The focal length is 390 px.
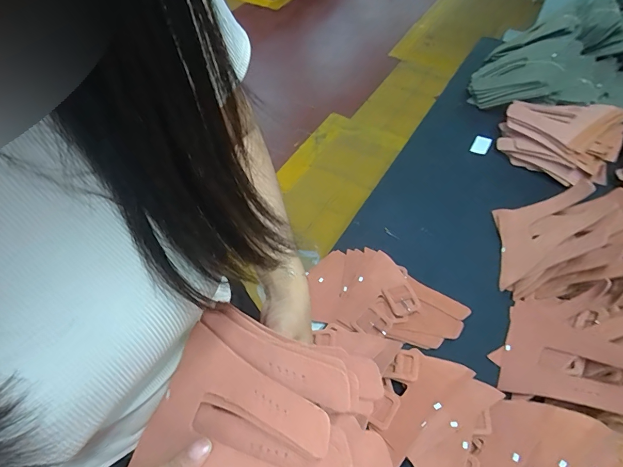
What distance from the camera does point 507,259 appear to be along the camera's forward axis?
0.66 m

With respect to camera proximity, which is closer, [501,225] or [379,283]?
[379,283]

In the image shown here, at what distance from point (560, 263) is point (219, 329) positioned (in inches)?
20.70

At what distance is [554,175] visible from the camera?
2.475 feet

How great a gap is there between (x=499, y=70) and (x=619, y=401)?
703 millimetres

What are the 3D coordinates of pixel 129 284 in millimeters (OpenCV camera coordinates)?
(-105, 29, 220)

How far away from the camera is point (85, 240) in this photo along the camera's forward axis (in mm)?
200

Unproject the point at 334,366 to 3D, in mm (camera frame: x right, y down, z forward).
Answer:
(18, 104, 302)

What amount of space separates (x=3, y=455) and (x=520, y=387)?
55.1 centimetres

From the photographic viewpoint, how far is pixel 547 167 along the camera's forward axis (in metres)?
0.76

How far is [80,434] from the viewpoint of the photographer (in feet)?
0.69

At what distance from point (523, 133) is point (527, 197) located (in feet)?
0.45

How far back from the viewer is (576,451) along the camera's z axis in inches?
17.54

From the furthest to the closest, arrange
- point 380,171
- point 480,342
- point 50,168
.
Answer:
point 380,171, point 480,342, point 50,168

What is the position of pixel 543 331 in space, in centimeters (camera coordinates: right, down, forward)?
(33.0, 13.9, 55.7)

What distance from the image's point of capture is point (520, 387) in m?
0.52

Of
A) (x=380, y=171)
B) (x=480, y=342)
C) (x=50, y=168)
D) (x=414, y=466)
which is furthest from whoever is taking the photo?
(x=380, y=171)

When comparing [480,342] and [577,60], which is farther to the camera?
[577,60]

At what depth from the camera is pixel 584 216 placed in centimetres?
59.0

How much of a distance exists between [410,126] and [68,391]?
190.5cm

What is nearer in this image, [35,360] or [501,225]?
[35,360]

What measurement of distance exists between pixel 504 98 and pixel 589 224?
0.39 meters

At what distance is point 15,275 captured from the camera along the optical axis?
17.8cm
